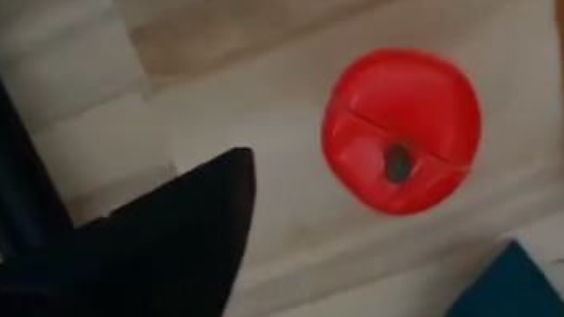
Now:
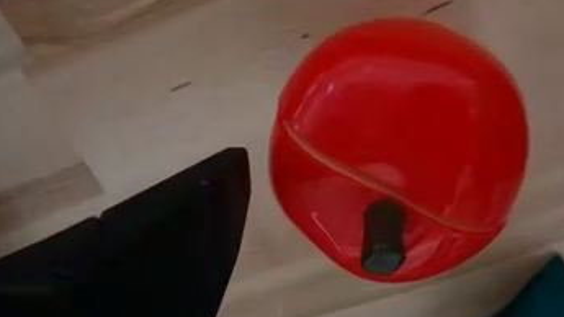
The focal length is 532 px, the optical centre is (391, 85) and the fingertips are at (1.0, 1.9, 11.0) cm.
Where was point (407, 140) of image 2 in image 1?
[412, 111]
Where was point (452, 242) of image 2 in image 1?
[441, 173]
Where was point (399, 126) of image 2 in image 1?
[407, 102]
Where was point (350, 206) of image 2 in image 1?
[378, 154]
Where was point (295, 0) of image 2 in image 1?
[333, 47]
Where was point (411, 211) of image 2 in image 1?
[414, 153]
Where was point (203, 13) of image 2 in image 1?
[273, 55]
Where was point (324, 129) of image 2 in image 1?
[363, 105]
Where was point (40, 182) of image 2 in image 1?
[134, 178]
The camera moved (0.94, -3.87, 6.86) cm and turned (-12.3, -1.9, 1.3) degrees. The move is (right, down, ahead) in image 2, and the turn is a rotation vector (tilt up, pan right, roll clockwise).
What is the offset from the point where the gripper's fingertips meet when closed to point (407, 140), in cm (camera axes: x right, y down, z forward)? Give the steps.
Same point in image 1: (412, 111)
Lens distortion: small
Without the rotation = (412, 111) rotated by (12.3, 1.9, -1.3) degrees = (429, -5)
Shift in y = -5 − 140 = -145 px
Pixels from centre = -5 − 85 = -90 px
Depth = (focal length × move down − pixels from centre × move ahead) ÷ shift = (532 × (-3.87) − (-90) × 6.86) ÷ (-145) = (-2058.84 − (-617.4)) ÷ (-145) = -1441.44 ÷ (-145) = 9.9 cm
Right of the camera = (x − centre x) × depth ÷ focal length = (407 − 391) × 9.9 ÷ 532 = 0.3 cm
Down from the camera = (y − centre y) × depth ÷ focal length = (140 − 85) × 9.9 ÷ 532 = 1.0 cm
Offset = (right, down, depth) − fingertips = (0.3, 1.0, 9.9) − (1.0, 1.9, 11.0) = (-0.7, -0.9, -1.1) cm
Between the fingers? maybe
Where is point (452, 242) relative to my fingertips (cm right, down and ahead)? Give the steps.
Same point in image 1: (441, 173)
Lens distortion: small
Without the rotation = (441, 173) rotated by (12.3, 1.9, -1.3) degrees = (459, 57)
Shift in y = 57 − 242 = -185 px
Pixels from centre = 57 − 85 = -28 px
Depth = (focal length × move down − pixels from centre × move ahead) ÷ shift = (532 × (-3.87) − (-28) × 6.86) ÷ (-185) = (-2058.84 − (-192.08)) ÷ (-185) = -1866.76 ÷ (-185) = 10.1 cm
Right of the camera = (x − centre x) × depth ÷ focal length = (452 − 391) × 10.1 ÷ 532 = 1.2 cm
Down from the camera = (y − centre y) × depth ÷ focal length = (242 − 85) × 10.1 ÷ 532 = 3.0 cm
Offset = (right, down, depth) − fingertips = (1.2, 3.0, 10.1) − (1.0, 1.9, 11.0) = (0.2, 1.1, -0.9) cm
Between the fingers? yes
